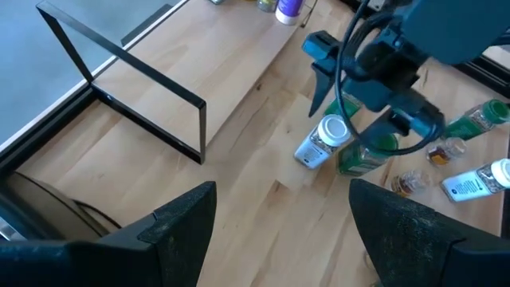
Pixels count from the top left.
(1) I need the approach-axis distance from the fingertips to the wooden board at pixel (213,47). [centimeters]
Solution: Approximately 38.6cm.
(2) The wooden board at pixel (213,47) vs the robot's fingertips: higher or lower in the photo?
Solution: Higher.
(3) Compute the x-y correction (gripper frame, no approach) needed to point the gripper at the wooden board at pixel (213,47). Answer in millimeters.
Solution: Left by 87mm, then up by 63mm.
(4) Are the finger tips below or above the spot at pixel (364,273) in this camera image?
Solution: Above.
